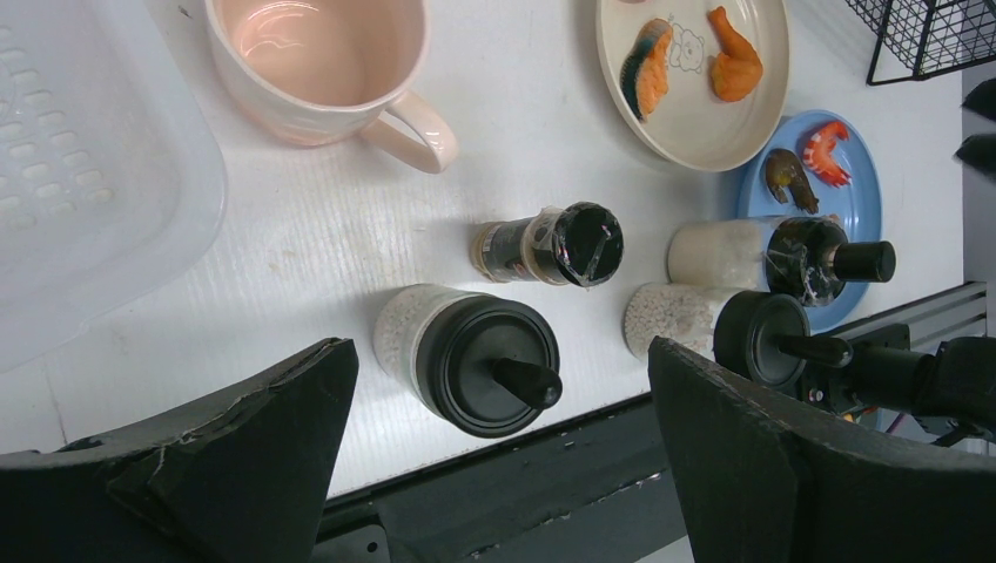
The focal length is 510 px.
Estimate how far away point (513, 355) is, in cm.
22.1
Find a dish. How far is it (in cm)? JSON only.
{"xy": [707, 134], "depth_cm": 41.7}
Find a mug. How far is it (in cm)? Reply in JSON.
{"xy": [320, 59], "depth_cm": 27.9}
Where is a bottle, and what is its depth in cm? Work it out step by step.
Location: (779, 255)
Edge pixels: (668, 262), (895, 262)
Size in the image = 895 − 668 = 227 px
Physical size ≈ 14.6 cm
Depth = focal length × physical size / size in the image = 510 × 14.6 / 227 = 32.8 cm
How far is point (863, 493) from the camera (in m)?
0.059
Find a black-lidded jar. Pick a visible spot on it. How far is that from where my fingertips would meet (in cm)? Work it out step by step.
Where the fingertips would meet: pixel (500, 348), depth ≈ 14.9 cm
Black-lidded jar: pixel (465, 343), depth ≈ 21.3 cm
Forward = object depth − fingertip depth = 21.3 − 14.9 = 6.4 cm
Right of the fingertips ≈ -1.5 cm
Down from the fingertips ≈ 0.6 cm
Total distance = √(forward² + right² + down²) = √(6.4² + (-1.5)² + 0.6²) = 6.6 cm
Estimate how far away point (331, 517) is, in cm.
30.2
